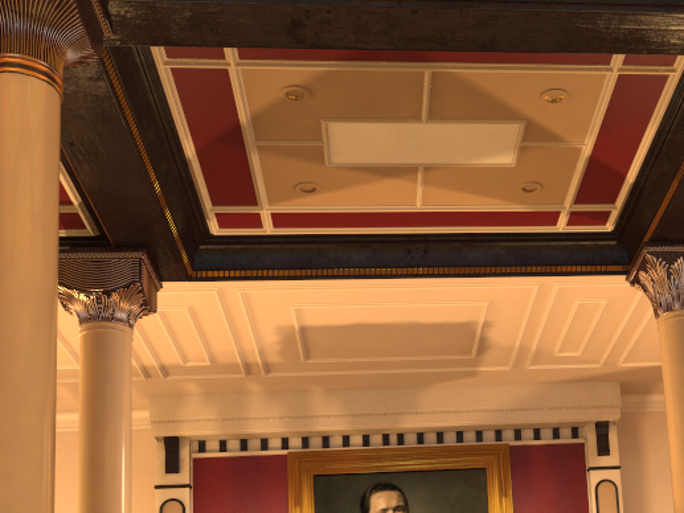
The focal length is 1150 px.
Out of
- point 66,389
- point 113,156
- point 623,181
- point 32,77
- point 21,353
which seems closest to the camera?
point 21,353

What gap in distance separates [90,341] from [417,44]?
349 cm

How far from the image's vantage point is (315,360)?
12.3 meters

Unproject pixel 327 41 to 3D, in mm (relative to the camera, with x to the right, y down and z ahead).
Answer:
(-70, -1085, 6531)

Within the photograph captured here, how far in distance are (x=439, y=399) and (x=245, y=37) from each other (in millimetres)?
7293

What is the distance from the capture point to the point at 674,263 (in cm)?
872

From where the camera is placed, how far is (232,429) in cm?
1308

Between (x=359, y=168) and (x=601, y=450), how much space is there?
243 inches

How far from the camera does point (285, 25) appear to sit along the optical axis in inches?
253

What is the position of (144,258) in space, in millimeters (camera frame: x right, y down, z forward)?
(-1386, 50, 8822)

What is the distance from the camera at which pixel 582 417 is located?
42.7 ft

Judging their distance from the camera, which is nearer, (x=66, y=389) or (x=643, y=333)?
(x=643, y=333)

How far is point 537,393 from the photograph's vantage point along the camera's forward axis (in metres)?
13.1

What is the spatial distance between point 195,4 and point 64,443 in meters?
8.47

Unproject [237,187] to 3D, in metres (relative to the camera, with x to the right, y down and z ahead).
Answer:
(-0.72, -0.45, 8.64)

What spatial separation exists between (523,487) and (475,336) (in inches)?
94.2

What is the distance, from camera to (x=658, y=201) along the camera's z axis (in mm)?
8373

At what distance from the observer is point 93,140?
7.47 metres

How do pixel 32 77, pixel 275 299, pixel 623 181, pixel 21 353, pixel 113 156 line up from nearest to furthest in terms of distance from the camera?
pixel 21 353, pixel 32 77, pixel 113 156, pixel 623 181, pixel 275 299

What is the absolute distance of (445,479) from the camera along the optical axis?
43.0 ft

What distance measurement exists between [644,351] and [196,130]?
617 centimetres

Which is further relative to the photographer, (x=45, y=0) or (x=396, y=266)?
(x=396, y=266)
